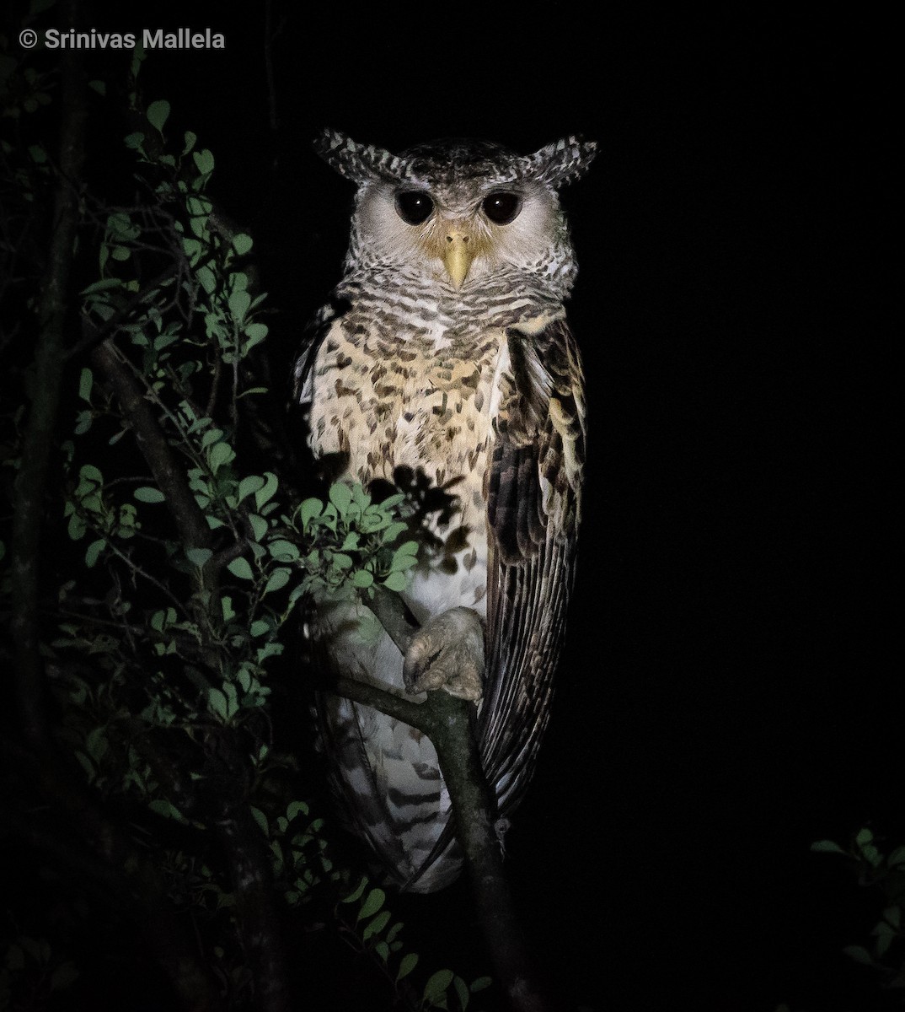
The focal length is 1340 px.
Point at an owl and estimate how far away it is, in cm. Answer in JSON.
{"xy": [465, 440], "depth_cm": 92.2}
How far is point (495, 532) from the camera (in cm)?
91.8
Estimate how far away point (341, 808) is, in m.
1.073
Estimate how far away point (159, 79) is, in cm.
93.2
